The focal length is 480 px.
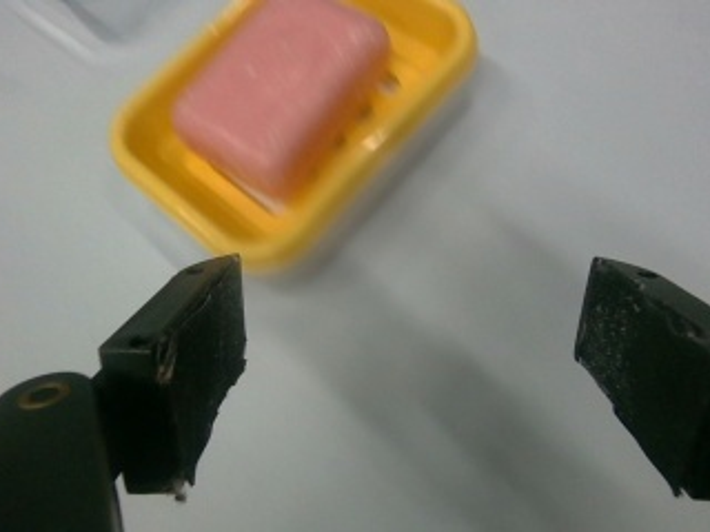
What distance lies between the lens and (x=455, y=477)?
16.2 centimetres

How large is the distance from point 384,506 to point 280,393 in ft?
0.175

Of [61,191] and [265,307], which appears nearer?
[265,307]

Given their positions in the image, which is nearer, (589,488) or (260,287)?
(589,488)

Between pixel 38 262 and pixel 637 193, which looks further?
pixel 38 262

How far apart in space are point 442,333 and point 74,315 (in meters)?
0.149

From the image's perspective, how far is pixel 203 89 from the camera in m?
0.175

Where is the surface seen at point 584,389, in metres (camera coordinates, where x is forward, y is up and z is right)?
(0.166, -0.043, 0.080)

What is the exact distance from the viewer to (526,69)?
0.687ft

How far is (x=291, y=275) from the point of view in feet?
0.630

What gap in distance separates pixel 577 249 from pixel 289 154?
0.113 meters

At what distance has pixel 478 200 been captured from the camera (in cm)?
19.2

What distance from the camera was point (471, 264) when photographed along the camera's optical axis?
18.5 cm

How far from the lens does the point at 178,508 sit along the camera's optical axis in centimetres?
17.0

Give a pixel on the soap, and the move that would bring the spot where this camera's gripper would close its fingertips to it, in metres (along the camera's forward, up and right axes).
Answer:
[280, 94], offset (0.056, 0.067, -0.037)

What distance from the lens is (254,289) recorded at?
7.58 inches

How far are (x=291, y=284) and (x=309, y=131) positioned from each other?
0.196 feet

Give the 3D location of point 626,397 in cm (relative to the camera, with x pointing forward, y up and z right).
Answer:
(8.2, -2.3, 4.7)
